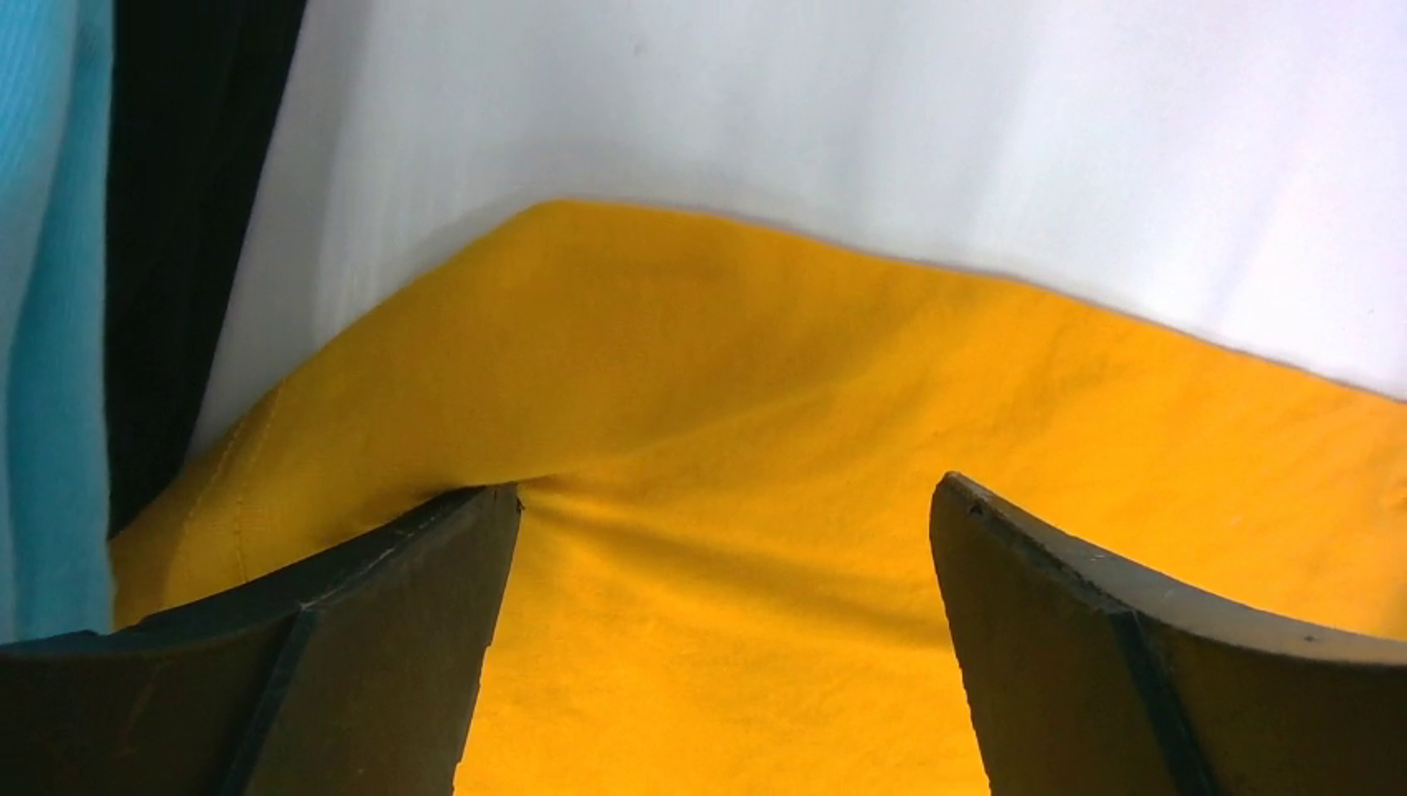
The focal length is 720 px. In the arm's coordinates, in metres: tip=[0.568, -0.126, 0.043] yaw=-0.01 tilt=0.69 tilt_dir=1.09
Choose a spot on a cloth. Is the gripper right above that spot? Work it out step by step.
Cloth: pixel (745, 380)
Where the gripper would land: (691, 466)
Offset right in the picture ~ 0.012 m
Offset up in the picture ~ 0.020 m
Picture right, in the arm's axes = (cos(yaw), sin(yaw)) = (cos(-0.01), sin(-0.01)) = (1.000, -0.010)
Picture up, in the arm's axes = (-sin(yaw), cos(yaw)) = (0.010, 1.000)
Move = offset right * picture right + offset up * picture up = 0.012 * (1.000, -0.010) + 0.020 * (0.010, 1.000) = (0.012, 0.020) m
Goal = tip + move = (0.568, -0.126) + (0.012, 0.020) = (0.580, -0.106) m
Distance to move = sqrt(0.012**2 + 0.020**2) = 0.023 m
Lined up (within 0.02 m)? 0.023 >= 0.02, so no
